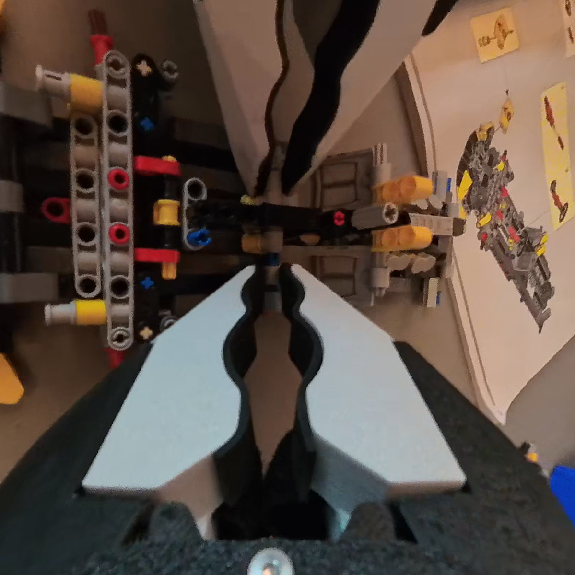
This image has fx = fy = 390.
Distance of the point at column 281, row 458 relative to the point at column 377, row 114 (m)? 0.177 metres
how far the point at column 572, row 331 from the point at column 555, row 287
(Unit: m) 0.050 metres
The point at column 62, row 406 is less than 0.05 metres from camera, true? Answer yes or no. no
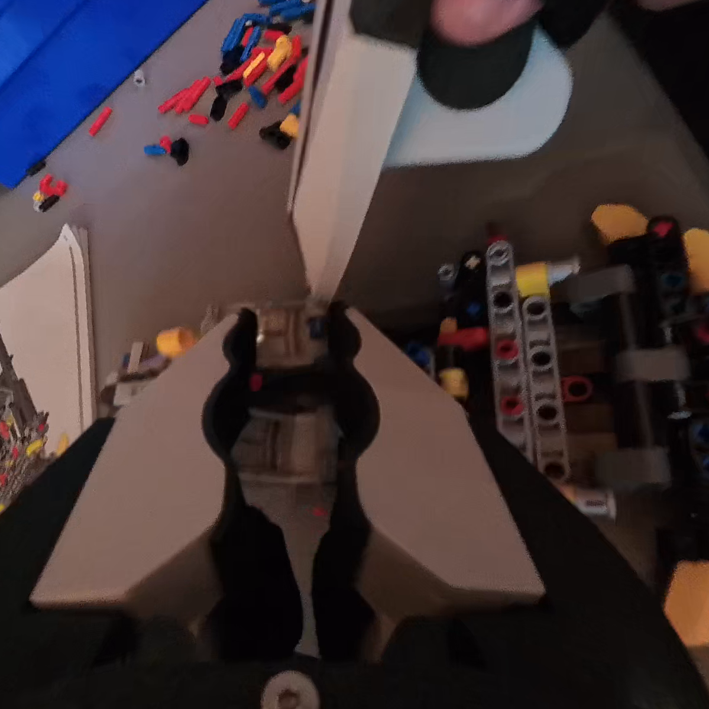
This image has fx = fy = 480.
Distance of the point at column 139, row 55 relative to the point at column 226, row 323 (m)? 0.319 metres
how far the point at column 635, row 52 from the point at column 465, row 492
(Unit: m) 0.190 metres
The point at column 246, row 18 is less than 0.7 metres from camera, true? Answer yes or no. yes
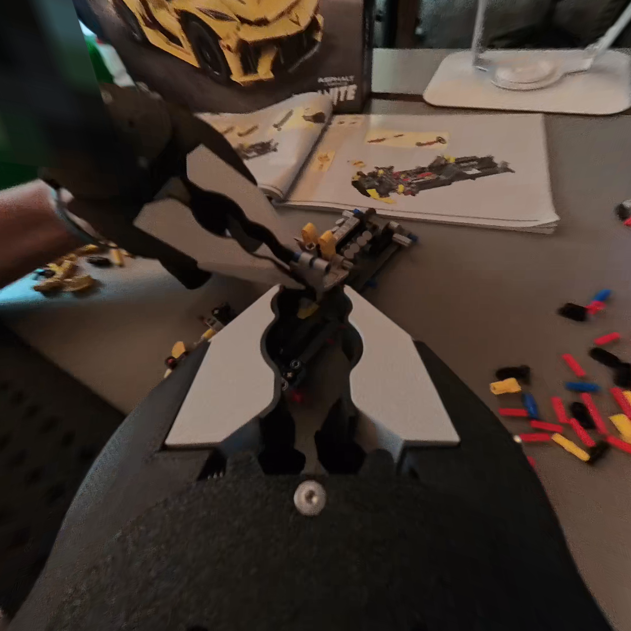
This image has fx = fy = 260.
Distance of the point at column 290, row 110 relative to the point at column 167, row 113 (m)? 0.272 metres
how far the point at column 296, row 420 from the point at column 354, row 469
(Unit: m) 0.047 metres
The point at column 484, row 375 is less than 0.07 metres from camera, true? Answer yes or no. no
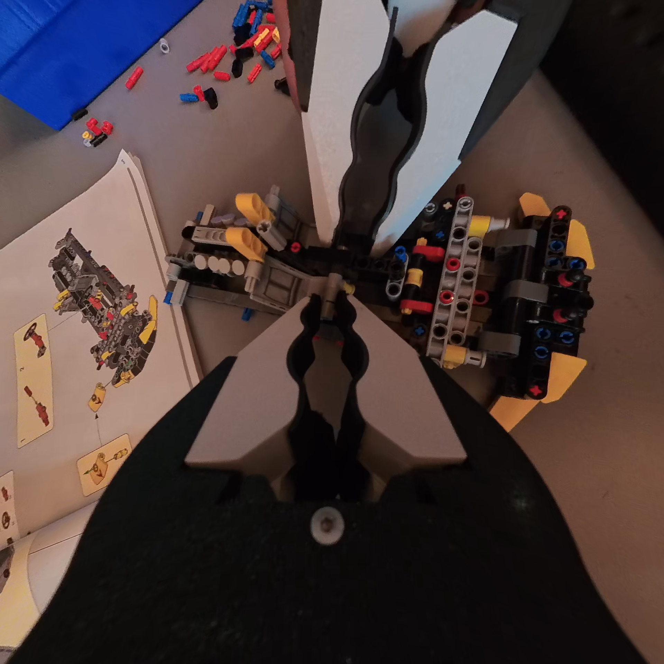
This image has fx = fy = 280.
Distance of the point at column 218, row 426 relative to the point at column 127, row 161 (m)? 0.272 metres
how far the point at column 655, row 436 from the point at column 468, row 404
(Unit: m) 0.107 metres
The point at column 639, row 511 is less than 0.048 metres from camera, true? Answer yes or no. no
